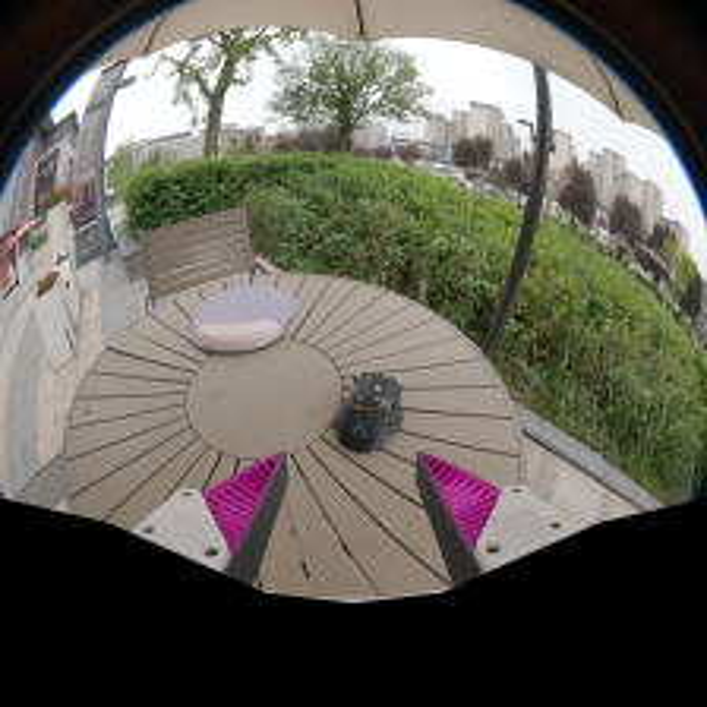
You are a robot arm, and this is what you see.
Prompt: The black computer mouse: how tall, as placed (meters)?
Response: 0.042

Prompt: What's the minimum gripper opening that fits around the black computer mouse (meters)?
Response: 0.084

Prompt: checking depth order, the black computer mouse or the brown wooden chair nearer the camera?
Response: black computer mouse

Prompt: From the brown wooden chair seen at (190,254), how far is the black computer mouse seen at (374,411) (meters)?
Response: 1.033

